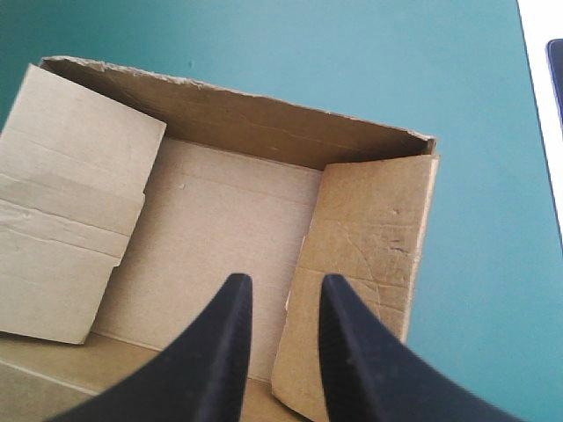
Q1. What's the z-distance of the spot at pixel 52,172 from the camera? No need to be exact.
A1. Looks like 27 centimeters.

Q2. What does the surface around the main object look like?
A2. It is a plain, smooth teal or blue-green surface.

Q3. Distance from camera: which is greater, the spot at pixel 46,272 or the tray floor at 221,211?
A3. It would be the tray floor at 221,211.

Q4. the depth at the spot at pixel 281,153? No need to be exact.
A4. That's 36 centimeters.

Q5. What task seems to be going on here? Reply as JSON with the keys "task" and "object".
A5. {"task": "handling a box, perhaps moving its flaps or placing something in it", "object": "cardboard box"}

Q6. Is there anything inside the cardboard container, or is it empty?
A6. It looks empty

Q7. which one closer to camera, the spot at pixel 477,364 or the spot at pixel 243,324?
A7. The closer one is the spot at pixel 243,324.

